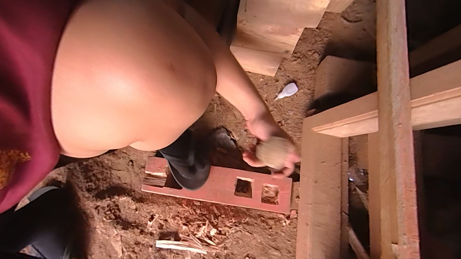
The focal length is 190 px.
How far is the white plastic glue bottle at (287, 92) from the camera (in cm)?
64.2
